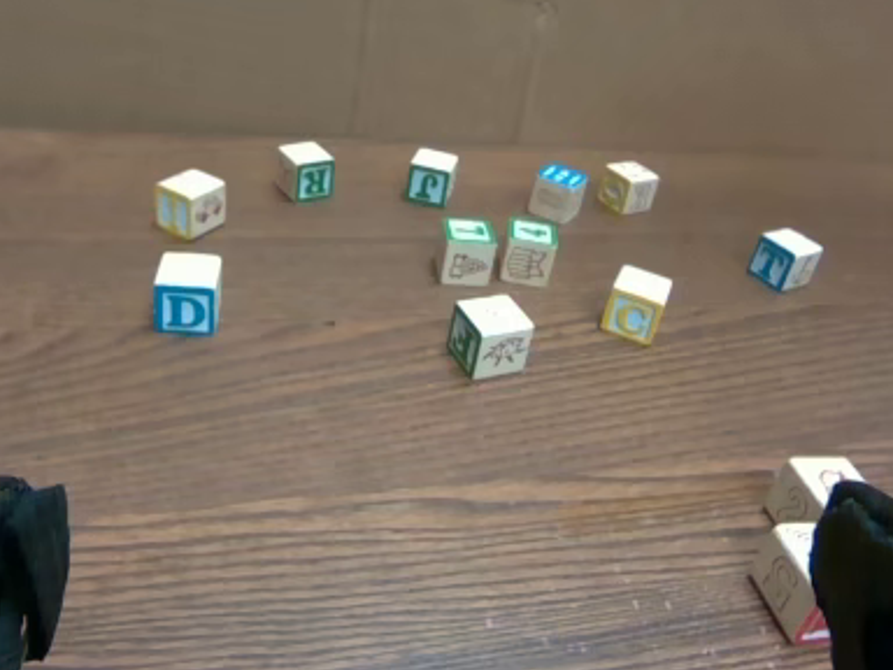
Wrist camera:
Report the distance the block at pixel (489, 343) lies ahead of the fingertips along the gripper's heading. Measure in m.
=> about 0.25 m
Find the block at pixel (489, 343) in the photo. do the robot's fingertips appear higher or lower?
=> lower
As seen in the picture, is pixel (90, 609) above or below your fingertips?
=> below
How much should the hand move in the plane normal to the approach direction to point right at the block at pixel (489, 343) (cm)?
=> 4 cm right, 13 cm down
